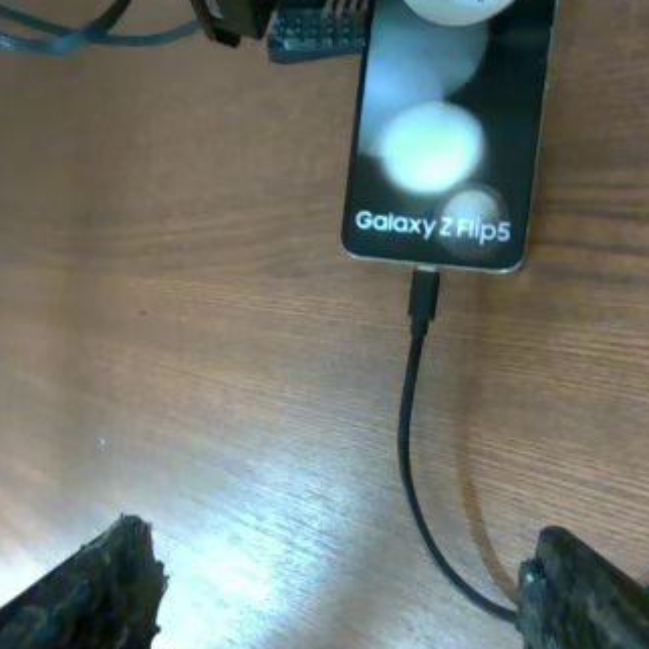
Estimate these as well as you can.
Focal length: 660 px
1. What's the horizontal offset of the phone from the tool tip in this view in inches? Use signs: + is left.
-1.5
